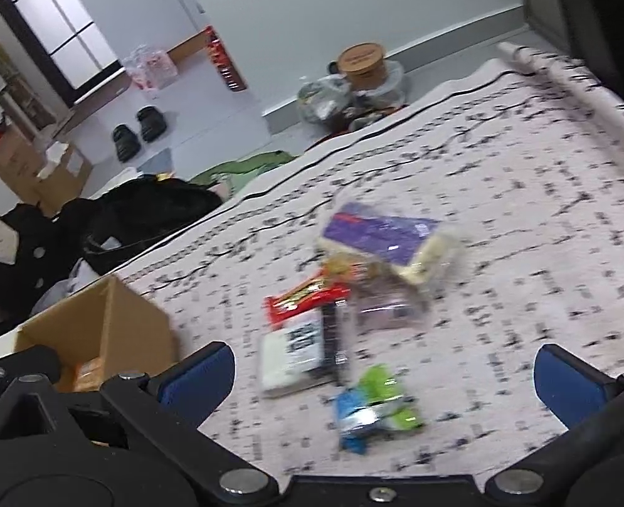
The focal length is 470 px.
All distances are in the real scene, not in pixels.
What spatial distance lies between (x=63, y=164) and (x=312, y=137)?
1.125 metres

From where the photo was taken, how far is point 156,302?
0.462 metres

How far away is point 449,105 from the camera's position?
40.9cm

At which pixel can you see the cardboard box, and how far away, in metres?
(106, 329), 0.323 metres

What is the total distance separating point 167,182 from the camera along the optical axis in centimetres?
120.2

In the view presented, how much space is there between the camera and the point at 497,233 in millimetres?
309

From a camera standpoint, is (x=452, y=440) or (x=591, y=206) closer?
(x=452, y=440)

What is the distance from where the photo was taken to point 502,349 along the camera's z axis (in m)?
0.265

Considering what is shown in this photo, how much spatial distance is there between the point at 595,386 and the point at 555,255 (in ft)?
0.723

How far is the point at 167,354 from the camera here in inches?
14.61

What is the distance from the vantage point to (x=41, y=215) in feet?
4.484

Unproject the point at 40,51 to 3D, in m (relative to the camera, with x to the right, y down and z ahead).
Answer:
(-1.829, -1.261, 2.474)

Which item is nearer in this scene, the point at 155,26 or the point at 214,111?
the point at 214,111

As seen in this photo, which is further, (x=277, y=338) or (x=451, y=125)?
(x=451, y=125)

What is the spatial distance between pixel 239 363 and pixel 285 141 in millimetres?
1067

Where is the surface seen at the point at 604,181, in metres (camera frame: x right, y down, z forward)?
(0.206, -0.051, 0.283)

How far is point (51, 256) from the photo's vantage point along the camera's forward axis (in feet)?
4.458

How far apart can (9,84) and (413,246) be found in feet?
10.128
